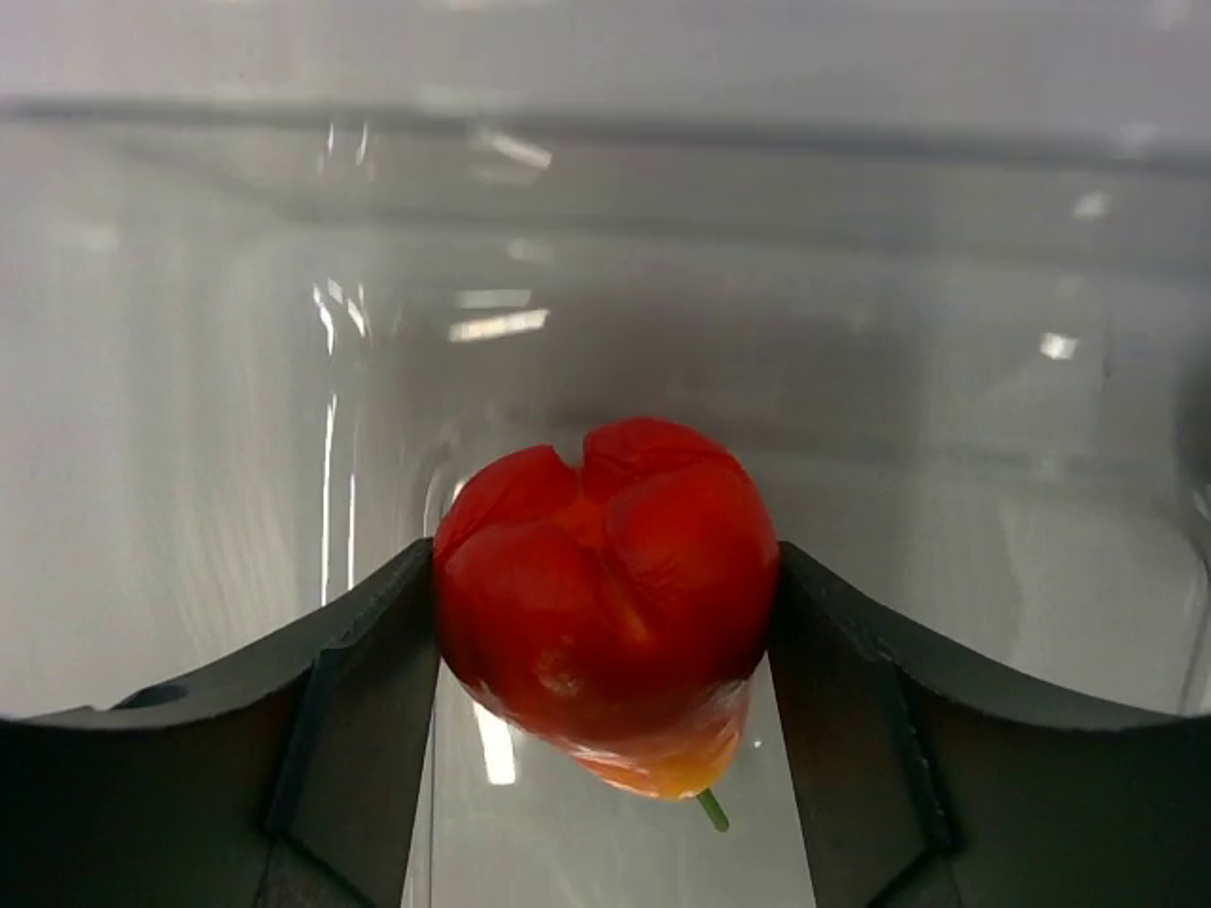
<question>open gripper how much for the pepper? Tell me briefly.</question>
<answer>Probably around 5.7 centimetres.</answer>
